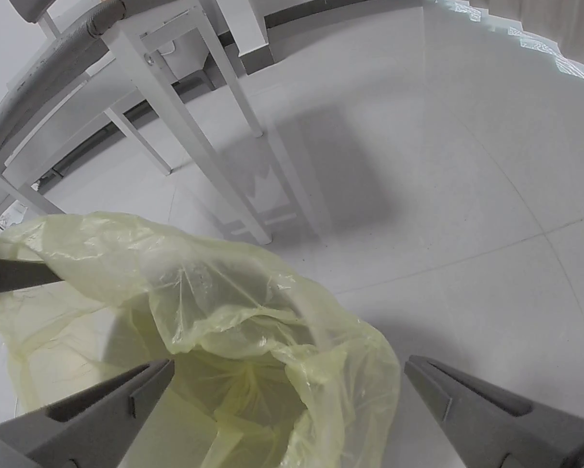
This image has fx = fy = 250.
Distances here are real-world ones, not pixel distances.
What's the length of the vector from point column 469, row 101 to point column 482, row 115?
6.7 cm.
In this photo, does point column 216, row 114 lie less than 60 cm from the point the shot was taken from?
No.
Quick one: point column 469, row 101 nearer the lens than point column 416, row 209?
No.
Let me check the distance from point column 216, row 114 to point column 248, row 160.
38.0 cm.
Which is closer to where the photo was taken from, point column 289, row 179 or point column 248, row 160?
Point column 289, row 179.
